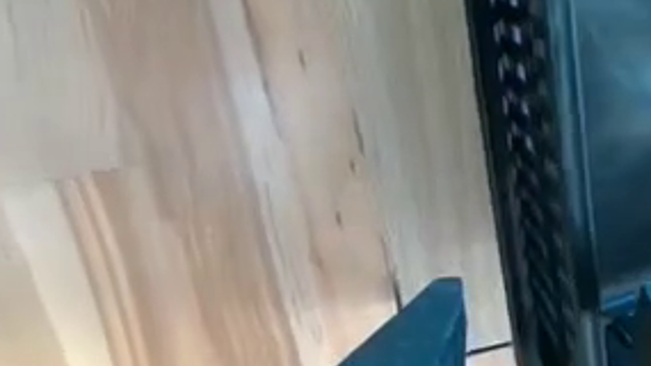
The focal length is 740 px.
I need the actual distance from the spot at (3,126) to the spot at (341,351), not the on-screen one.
13.1 cm.
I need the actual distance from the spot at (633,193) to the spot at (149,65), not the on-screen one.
16.2 cm.
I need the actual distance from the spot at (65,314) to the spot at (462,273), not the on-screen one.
13.5 cm.
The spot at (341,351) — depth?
27.7 cm.
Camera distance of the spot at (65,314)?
27.2 cm.
